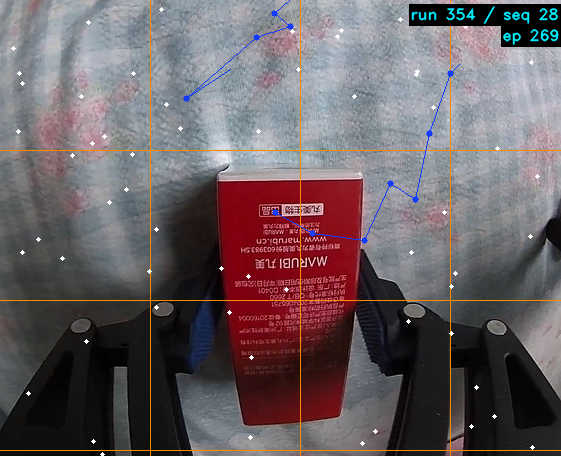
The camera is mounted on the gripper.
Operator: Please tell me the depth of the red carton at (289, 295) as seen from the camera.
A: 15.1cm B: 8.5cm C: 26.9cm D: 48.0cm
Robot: B
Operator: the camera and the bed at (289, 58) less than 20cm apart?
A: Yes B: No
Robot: A
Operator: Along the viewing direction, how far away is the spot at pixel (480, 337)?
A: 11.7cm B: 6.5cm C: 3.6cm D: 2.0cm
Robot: B
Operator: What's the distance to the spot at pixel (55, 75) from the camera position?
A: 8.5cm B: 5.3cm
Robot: A
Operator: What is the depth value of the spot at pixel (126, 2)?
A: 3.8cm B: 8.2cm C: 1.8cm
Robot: B
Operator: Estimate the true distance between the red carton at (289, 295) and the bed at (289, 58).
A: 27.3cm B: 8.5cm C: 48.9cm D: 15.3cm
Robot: B
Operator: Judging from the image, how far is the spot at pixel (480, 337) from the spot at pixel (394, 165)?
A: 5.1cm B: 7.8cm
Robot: B
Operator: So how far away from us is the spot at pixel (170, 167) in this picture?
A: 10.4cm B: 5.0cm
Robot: A
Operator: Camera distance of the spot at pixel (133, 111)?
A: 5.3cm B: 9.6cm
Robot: B
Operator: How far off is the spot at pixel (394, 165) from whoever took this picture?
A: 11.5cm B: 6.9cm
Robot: A
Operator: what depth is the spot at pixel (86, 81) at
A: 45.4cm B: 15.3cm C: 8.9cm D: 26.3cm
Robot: C
